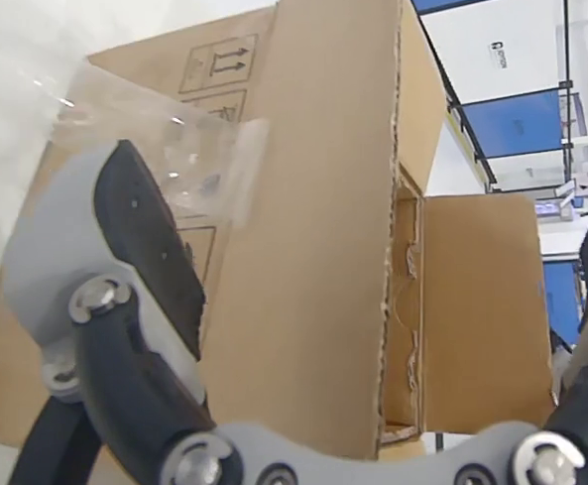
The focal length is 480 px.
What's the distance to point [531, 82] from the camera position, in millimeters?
3684 mm.
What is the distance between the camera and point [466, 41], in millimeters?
3268 mm.
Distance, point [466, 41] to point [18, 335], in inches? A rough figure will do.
144 in.
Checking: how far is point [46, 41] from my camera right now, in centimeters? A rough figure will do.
32 cm.
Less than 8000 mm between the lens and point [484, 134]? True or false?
True.
